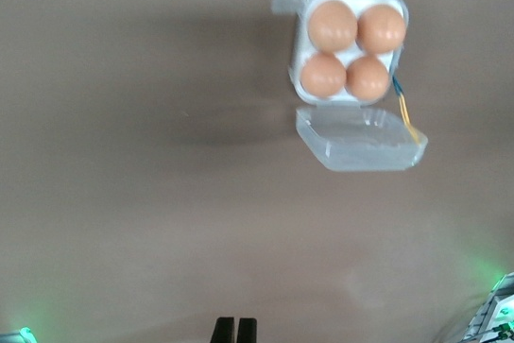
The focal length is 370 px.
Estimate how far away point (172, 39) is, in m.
0.34
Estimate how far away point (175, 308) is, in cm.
57.4
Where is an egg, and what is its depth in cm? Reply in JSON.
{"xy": [331, 25], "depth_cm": 32.2}
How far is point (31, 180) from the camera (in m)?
0.40
